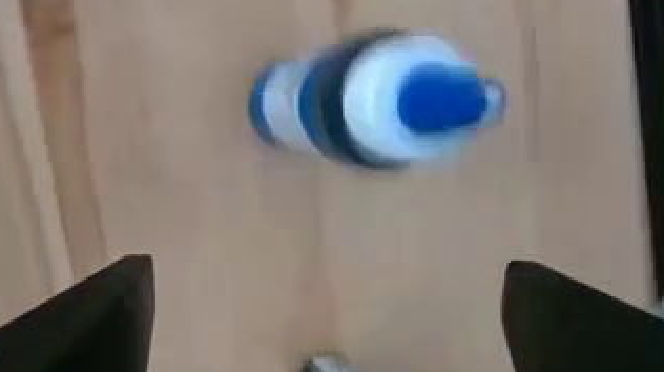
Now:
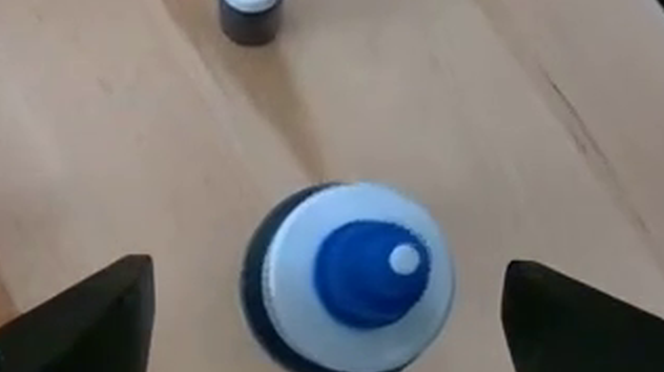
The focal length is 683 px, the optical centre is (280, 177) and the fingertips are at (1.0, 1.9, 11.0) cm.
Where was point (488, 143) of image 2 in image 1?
[468, 32]
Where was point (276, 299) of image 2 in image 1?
[360, 100]
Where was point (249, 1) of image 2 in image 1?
out of view
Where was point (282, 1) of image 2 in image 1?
out of view
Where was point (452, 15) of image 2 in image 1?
out of view
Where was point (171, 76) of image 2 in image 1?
out of view
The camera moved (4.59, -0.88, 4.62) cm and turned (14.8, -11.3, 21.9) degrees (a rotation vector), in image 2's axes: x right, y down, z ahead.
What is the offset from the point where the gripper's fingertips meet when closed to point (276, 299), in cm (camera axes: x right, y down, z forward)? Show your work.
Same point in image 1: (360, 100)
Lens distortion: small
Without the rotation = (360, 100) rotated by (-14.8, 11.3, -21.9) degrees = (496, 222)
Parallax in x = 496 - 276 = 220 px
Pixels from centre = 496 - 280 = 216 px
Depth = (focal length * move right - pixels from centre * move ahead) / parallax = (683 * 4.59 - 216 * 4.62) / 220 = (3134.97 - 997.92) / 220 = 2137.05 / 220 = 9.7 cm
Right of the camera = (x - centre x) * depth / focal length = (276 - 280) * 9.7 / 683 = -0.1 cm
Down from the camera = (y - centre y) * depth / focal length = (299 - 177) * 9.7 / 683 = 1.7 cm
Offset = (right, down, depth) - fingertips = (-0.1, 1.7, 9.7) - (1.0, 1.9, 11.0) = (-1.1, -0.2, -1.3) cm
Between the fingers? yes
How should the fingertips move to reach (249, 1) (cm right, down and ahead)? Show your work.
Same point in image 1: out of view, so can't triangulate
Depth by eye ~ 17.4 cm
Right of the camera = (x - centre x) * depth / focal length = (249 - 280) * 17.4 / 683 = -0.8 cm
Down from the camera = (y - centre y) * depth / focal length = (1 - 177) * 17.4 / 683 = -4.5 cm
Offset = (right, down, depth) - fingertips = (-0.8, -4.5, 17.4) - (1.0, 1.9, 11.0) = (-1.8, -6.4, 6.4) cm
Between the fingers? no
